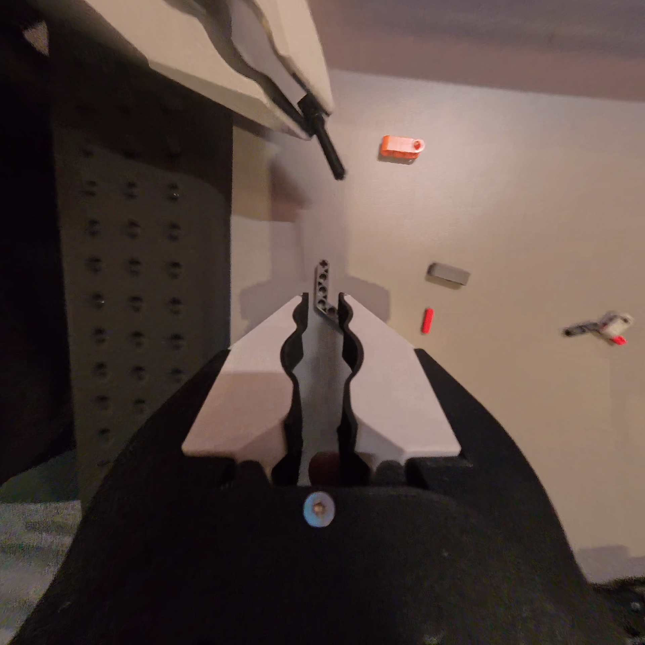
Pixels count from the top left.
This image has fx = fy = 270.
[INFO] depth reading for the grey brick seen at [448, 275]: 16.3 cm
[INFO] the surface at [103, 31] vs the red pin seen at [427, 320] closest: The surface at [103, 31]
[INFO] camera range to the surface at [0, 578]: 116.6 cm
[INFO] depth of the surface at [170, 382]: 16.8 cm
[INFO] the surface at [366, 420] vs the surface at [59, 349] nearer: The surface at [366, 420]
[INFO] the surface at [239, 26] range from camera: 15.8 cm
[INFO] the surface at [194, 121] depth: 15.0 cm
